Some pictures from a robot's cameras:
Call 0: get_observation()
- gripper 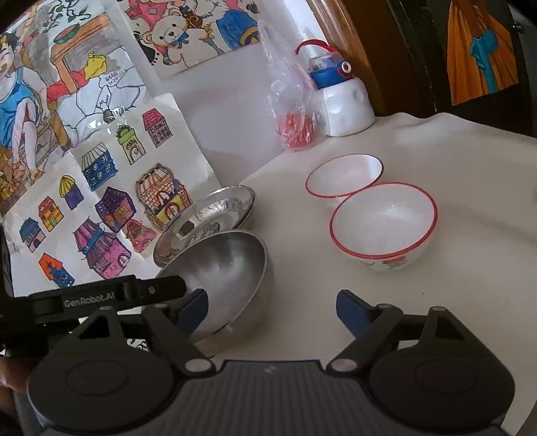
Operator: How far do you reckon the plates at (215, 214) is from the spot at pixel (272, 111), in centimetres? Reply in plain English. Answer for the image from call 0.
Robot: ~23.4 centimeters
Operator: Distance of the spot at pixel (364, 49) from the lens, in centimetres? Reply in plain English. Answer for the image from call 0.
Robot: The depth is 37.8 centimeters.
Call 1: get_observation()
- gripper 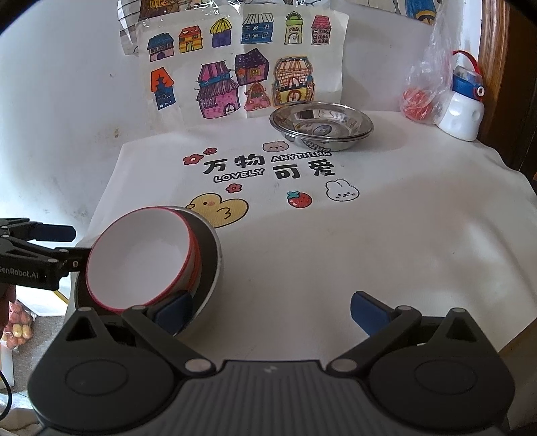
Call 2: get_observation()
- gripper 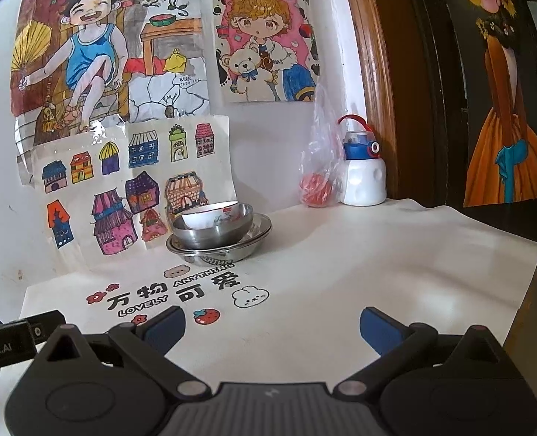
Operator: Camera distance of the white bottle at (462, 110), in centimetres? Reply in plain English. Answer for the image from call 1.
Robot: Maybe 34.9 centimeters.
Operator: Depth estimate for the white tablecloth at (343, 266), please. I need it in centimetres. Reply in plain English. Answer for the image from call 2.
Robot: The depth is 33.4 centimeters.
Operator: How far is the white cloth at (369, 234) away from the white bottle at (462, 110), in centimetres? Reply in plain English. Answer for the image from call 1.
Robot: It comes to 39.8 centimeters.
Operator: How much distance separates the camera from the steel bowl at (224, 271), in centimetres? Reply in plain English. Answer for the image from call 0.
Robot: The steel bowl at (224, 271) sits about 21.9 centimeters away.
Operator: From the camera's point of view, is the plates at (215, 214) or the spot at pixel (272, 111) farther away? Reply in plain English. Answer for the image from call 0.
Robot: Looks like the spot at pixel (272, 111).
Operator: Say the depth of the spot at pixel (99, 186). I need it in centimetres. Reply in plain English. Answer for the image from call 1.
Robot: I'd say 47.7 centimeters.
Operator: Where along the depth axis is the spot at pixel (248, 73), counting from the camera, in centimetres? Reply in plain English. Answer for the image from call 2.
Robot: Somewhere near 51.4 centimeters.
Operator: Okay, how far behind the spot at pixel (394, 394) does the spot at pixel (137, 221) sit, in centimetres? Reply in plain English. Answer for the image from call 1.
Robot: Approximately 13.8 centimeters.
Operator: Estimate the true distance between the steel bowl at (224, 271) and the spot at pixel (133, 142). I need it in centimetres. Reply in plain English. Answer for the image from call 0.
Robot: approx 28.8 centimeters
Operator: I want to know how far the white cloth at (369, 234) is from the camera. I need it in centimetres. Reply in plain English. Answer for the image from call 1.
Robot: 24.0 centimeters from the camera.
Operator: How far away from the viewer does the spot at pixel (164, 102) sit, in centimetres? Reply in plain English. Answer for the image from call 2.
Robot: That's 44.2 centimeters.
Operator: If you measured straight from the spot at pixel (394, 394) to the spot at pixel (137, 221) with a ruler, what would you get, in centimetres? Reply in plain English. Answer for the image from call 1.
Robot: My estimate is 19.8 centimeters.
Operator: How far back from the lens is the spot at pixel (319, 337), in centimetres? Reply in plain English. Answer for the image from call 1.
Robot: Its depth is about 17.6 centimeters.
